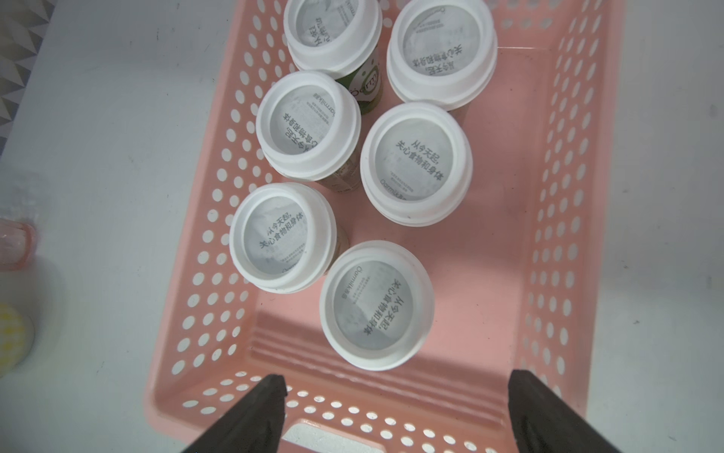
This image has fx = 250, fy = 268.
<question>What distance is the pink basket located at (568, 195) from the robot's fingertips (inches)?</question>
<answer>6 inches.</answer>
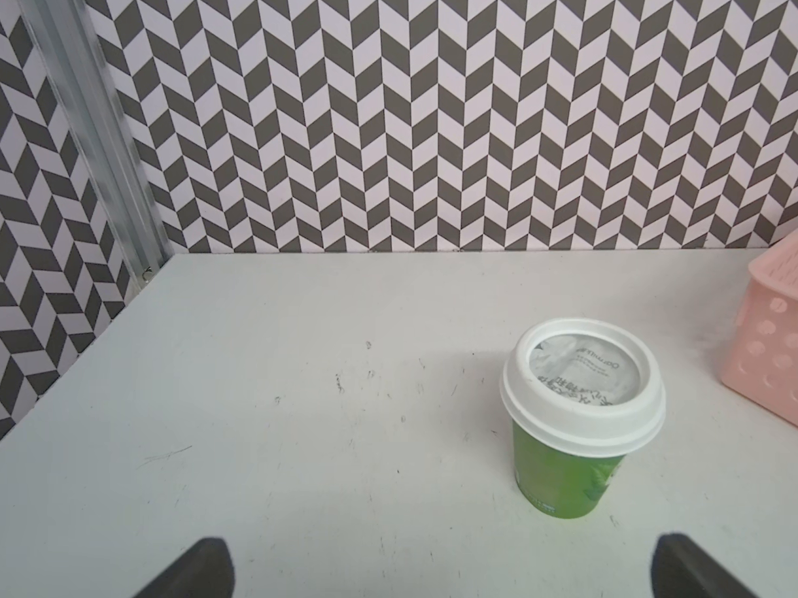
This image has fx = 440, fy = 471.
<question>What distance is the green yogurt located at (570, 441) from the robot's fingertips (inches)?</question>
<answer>4 inches.</answer>
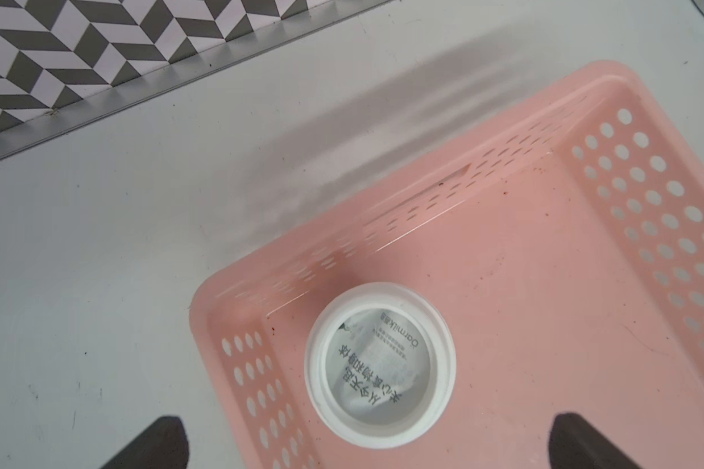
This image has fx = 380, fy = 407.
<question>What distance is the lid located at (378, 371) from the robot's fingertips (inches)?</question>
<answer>4 inches.</answer>
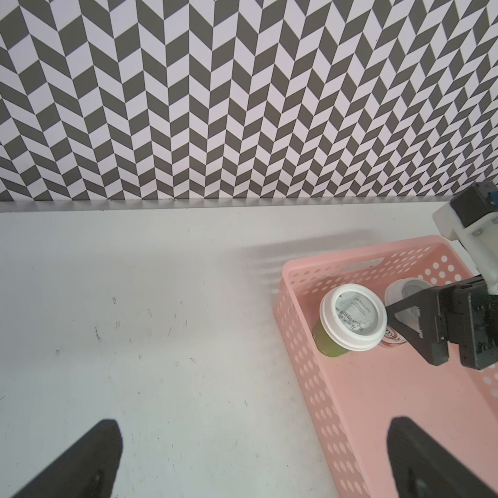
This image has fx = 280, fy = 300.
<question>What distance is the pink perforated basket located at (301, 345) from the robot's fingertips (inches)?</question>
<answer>9 inches.</answer>
